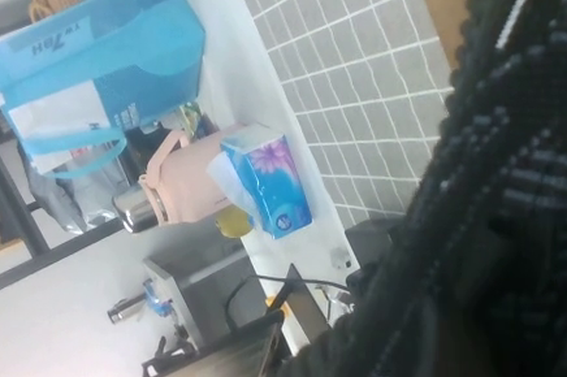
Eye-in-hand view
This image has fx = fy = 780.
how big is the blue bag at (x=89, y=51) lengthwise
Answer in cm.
29.9 centimeters
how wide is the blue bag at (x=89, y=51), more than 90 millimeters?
yes
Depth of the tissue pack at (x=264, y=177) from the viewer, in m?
1.030 meters
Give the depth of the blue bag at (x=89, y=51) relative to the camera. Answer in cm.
110.0 centimeters
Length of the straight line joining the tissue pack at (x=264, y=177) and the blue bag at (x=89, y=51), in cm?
31.4 centimeters
